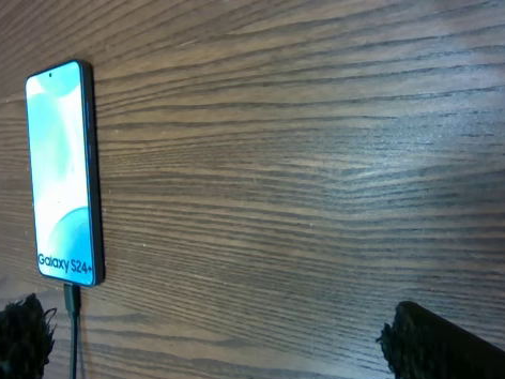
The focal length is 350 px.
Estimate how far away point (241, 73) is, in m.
0.176
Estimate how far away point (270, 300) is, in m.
0.177
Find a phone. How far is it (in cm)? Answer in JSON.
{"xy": [59, 87], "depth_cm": 24.4}
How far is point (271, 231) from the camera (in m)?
0.174
